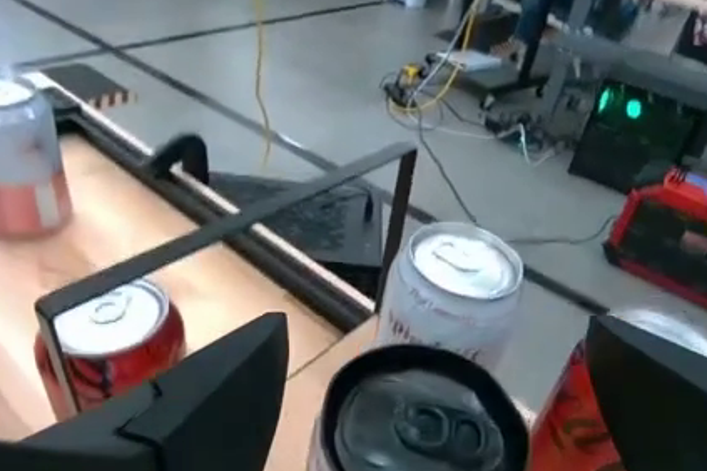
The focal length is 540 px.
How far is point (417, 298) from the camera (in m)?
0.241
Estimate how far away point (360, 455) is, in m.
0.129
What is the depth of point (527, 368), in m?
1.550
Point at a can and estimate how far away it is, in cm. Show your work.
Pixel: (418, 450)
Edge pixels: (311, 443), (528, 443)
Size in the image = 528 - 311 = 217 px
Physical size: about 5.5 cm
Depth = focal length * physical size / size in the image = 540 * 5.5 / 217 = 13.7 cm
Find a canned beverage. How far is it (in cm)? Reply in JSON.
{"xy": [2, 119], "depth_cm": 39.2}
